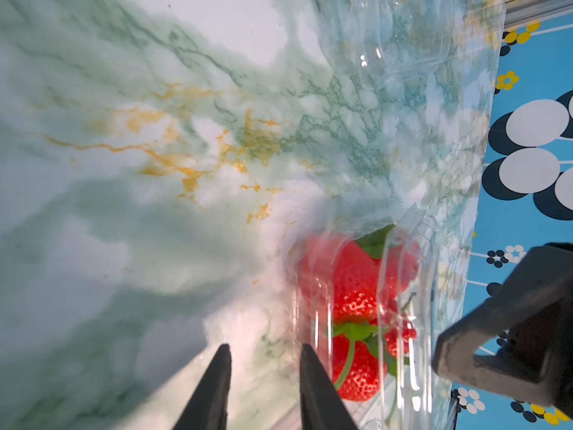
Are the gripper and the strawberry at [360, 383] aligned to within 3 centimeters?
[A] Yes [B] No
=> B
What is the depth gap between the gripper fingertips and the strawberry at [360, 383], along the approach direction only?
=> 1.3 centimeters
